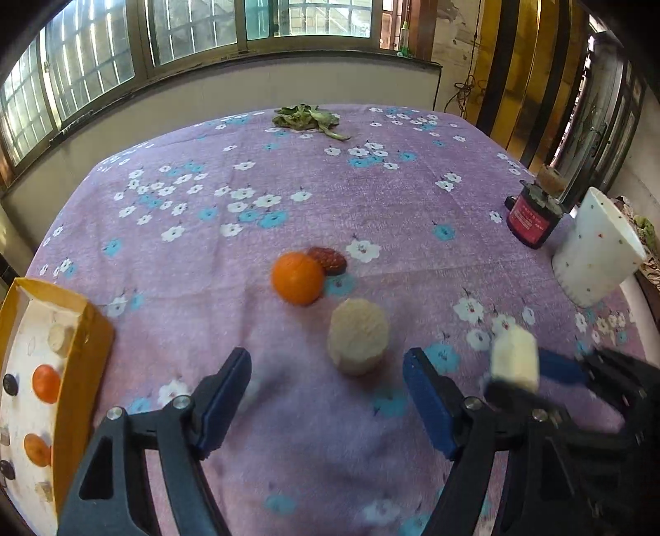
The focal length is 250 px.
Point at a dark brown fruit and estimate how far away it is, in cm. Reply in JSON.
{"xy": [333, 263], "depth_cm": 18.0}
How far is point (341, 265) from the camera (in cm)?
18.1
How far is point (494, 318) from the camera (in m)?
0.169
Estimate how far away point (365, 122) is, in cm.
38.2
